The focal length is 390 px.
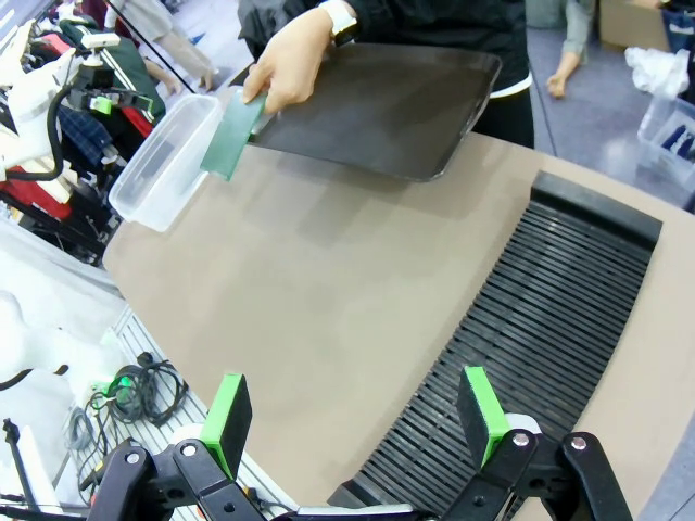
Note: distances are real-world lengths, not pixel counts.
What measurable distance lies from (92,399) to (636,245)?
1151mm

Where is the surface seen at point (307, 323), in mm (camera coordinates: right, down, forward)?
(-58, 81, 562)

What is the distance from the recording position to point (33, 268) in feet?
4.738

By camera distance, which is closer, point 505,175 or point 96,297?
point 505,175

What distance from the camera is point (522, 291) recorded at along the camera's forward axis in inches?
16.78

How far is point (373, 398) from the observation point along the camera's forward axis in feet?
1.557

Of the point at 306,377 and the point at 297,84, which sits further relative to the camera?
the point at 306,377

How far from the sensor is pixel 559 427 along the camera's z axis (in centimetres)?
35.0

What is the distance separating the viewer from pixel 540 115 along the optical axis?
1.568 meters

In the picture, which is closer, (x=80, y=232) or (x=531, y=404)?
(x=531, y=404)

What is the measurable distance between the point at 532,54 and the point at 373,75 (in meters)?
1.682

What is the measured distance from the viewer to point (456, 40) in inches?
22.31

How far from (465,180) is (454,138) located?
87 millimetres

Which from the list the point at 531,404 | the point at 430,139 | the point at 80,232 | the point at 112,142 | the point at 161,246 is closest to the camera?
the point at 531,404

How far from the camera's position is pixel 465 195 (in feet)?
1.762

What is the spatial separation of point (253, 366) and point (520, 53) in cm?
70.9

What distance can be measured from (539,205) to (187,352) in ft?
1.986

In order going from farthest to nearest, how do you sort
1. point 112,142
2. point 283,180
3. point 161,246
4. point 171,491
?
point 112,142, point 161,246, point 283,180, point 171,491

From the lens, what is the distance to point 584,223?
1.374 ft

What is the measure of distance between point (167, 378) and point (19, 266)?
4.150 feet

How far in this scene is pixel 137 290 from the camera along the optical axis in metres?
0.791

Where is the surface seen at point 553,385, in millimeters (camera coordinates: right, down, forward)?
(221, 127, 371)

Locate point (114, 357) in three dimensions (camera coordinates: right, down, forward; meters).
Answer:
(-0.626, 0.239, 0.905)
